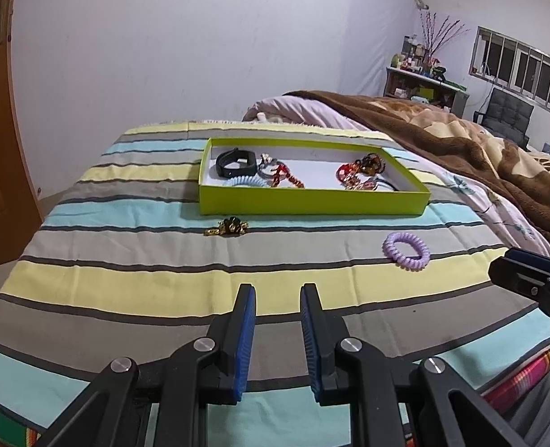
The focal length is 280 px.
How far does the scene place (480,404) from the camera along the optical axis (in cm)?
4.5

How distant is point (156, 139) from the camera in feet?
1.482

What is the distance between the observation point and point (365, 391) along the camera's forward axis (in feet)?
0.189

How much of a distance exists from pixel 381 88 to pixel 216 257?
2.594m

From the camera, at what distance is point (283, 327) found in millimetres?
184

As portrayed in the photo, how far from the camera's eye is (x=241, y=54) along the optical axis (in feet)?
4.258

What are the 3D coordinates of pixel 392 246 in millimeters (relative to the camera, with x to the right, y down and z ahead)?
(118, 23, 259)

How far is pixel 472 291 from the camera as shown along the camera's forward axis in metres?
0.220

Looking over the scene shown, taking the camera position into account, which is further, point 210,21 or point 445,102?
point 445,102

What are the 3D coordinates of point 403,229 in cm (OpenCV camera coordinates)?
(15.0, 0.7, 29.7)

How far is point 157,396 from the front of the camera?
6.4 centimetres

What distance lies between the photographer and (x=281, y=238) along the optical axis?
0.869ft

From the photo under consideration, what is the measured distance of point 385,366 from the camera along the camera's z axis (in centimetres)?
6.6

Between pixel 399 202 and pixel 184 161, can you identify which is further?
pixel 184 161

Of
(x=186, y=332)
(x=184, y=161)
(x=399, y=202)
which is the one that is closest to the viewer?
(x=186, y=332)

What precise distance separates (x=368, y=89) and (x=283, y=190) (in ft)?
7.602

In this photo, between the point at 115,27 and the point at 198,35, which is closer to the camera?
the point at 115,27

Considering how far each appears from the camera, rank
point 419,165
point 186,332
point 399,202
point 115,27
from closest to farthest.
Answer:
point 186,332 < point 399,202 < point 419,165 < point 115,27

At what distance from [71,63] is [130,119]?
0.432 metres

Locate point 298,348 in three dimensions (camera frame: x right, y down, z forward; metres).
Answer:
(0.015, 0.083, 0.170)

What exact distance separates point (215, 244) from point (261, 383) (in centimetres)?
13.5

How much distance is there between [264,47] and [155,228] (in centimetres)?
148.7

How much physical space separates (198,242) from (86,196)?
17.5 centimetres
